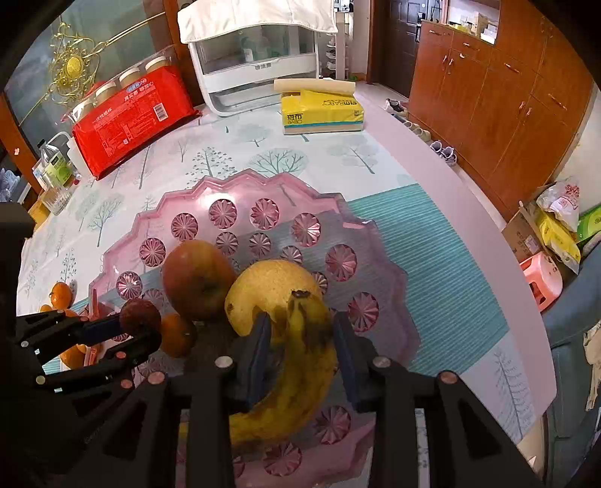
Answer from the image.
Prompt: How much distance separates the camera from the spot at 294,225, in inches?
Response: The camera is 8.0 inches from the spot at 294,225.

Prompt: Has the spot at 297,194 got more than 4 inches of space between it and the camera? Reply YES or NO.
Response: YES

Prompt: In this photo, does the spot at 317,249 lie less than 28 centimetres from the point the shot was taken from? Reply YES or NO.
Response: YES

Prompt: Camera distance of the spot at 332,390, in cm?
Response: 14.2 centimetres or so.

